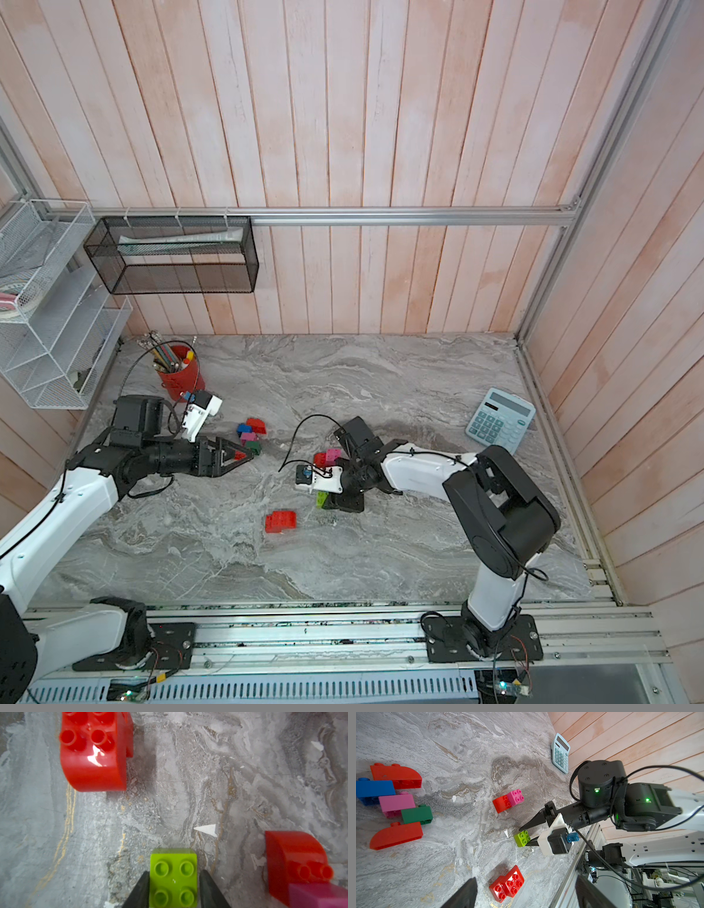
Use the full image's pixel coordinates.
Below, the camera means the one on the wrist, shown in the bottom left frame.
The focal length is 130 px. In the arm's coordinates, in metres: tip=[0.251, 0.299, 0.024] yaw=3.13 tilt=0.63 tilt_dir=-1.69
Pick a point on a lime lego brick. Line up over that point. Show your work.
Lime lego brick: at (173, 878)
Spot straight below the gripper: (177, 879)
Offset right in the picture ≈ -0.003 m
Offset up in the picture ≈ 0.003 m
Picture right, in the arm's axes = (cos(yaw), sin(yaw)) = (cos(3.13), sin(3.13)) = (-1.000, 0.012)
Picture up, in the arm's axes = (-sin(yaw), cos(yaw)) = (-0.012, -1.000)
Move = offset right × picture right + offset up × picture up = -0.003 × (-1.000, 0.012) + 0.003 × (-0.012, -1.000) = (0.003, -0.003) m
Goal = tip + move = (0.251, 0.299) + (0.003, -0.003) = (0.254, 0.296) m
Distance to move = √(0.003² + (-0.003)²) = 0.004 m
Lined up already (within 0.02 m)? 0.004 < 0.02, so yes
